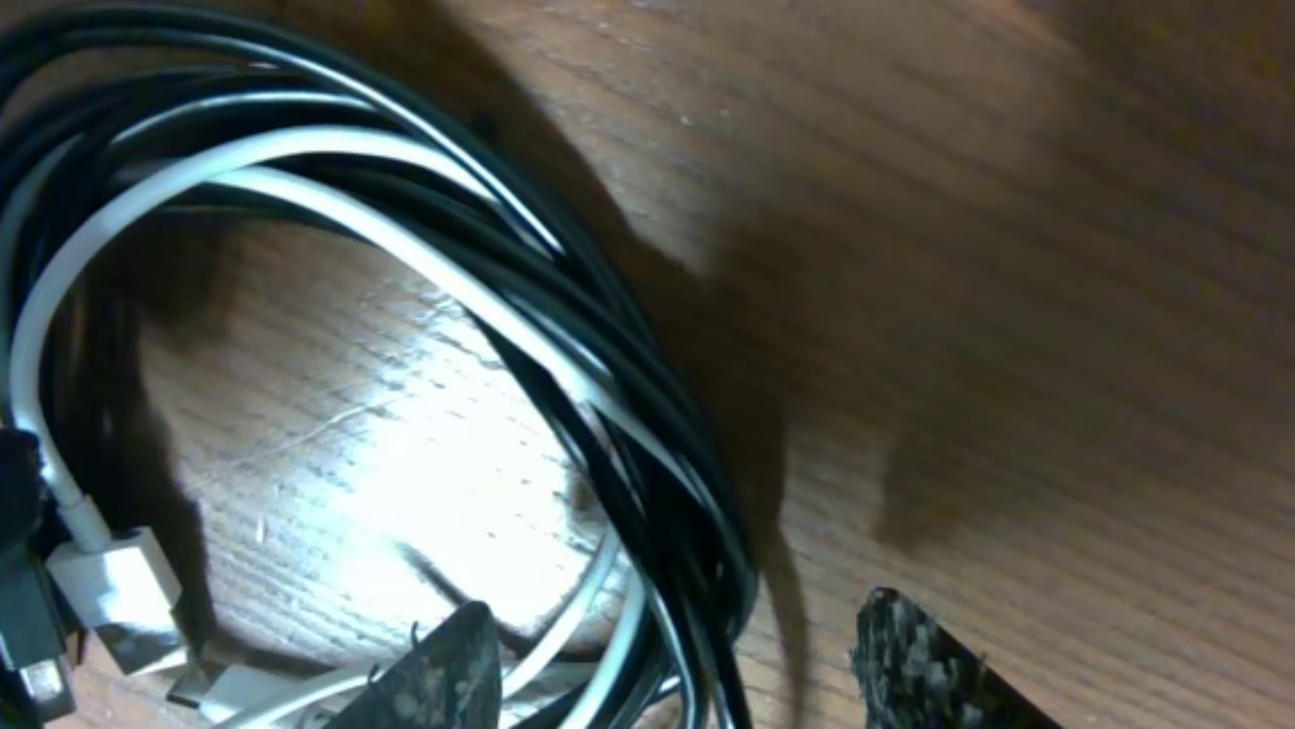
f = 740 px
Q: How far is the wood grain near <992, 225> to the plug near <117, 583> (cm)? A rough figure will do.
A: 14 cm
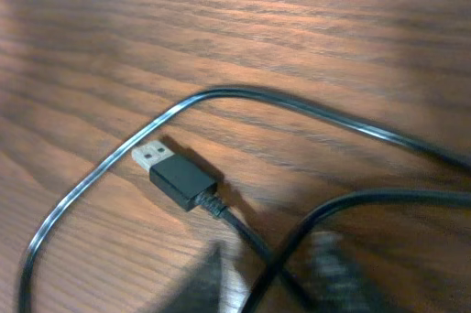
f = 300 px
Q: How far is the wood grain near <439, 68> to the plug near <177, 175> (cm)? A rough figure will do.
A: 10 cm
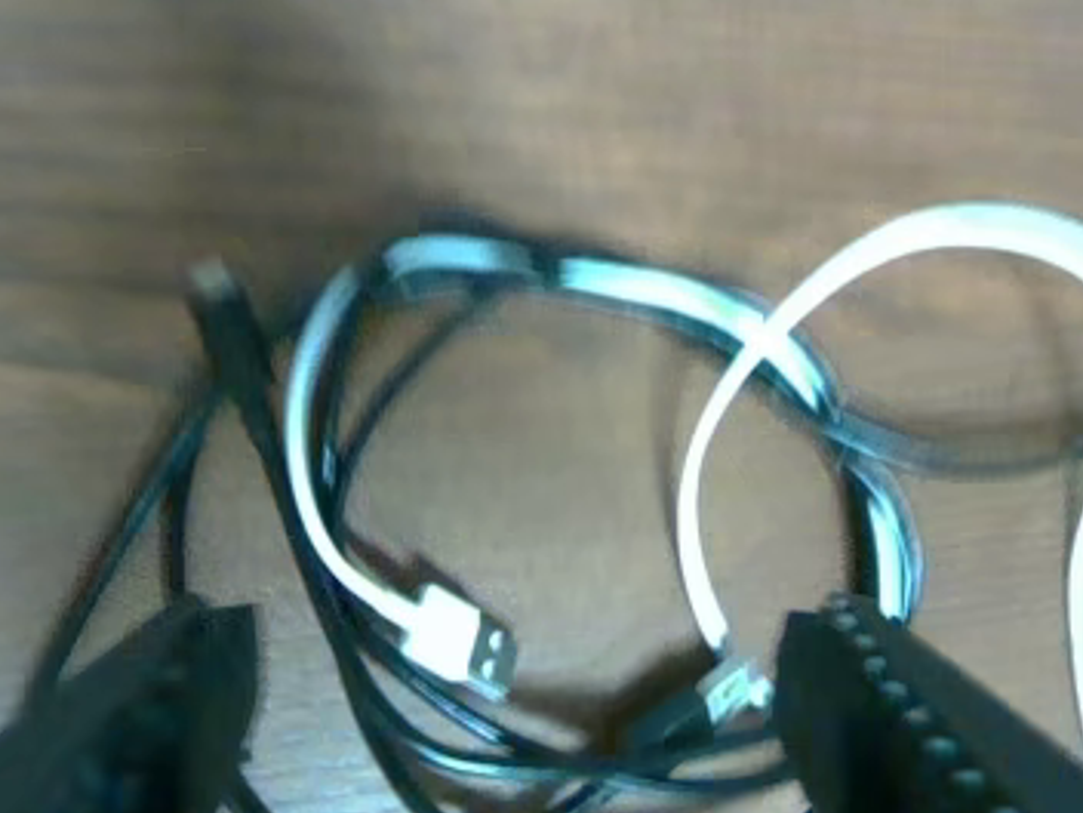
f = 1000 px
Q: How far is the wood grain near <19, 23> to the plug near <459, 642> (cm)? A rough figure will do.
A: 16 cm
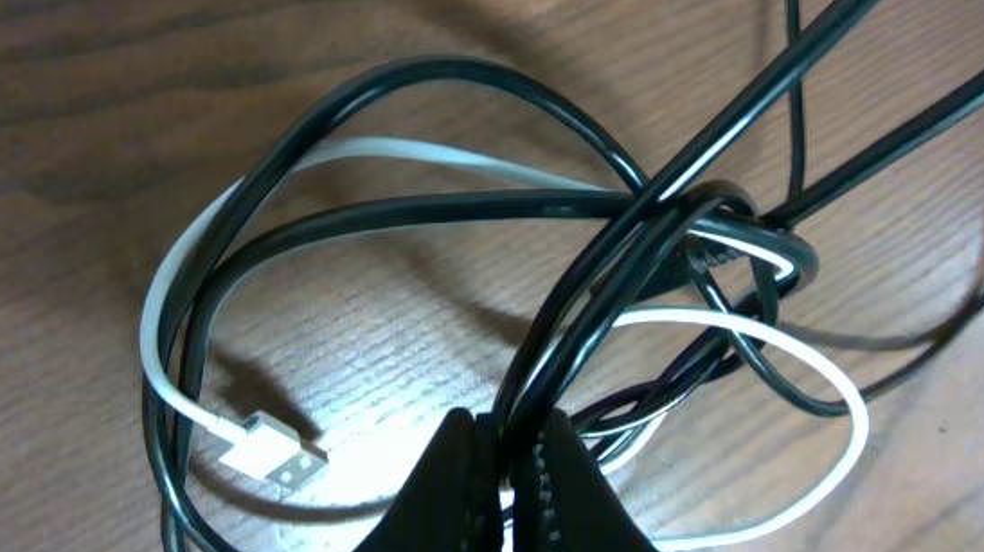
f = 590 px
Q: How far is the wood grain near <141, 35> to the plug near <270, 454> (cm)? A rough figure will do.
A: 11 cm
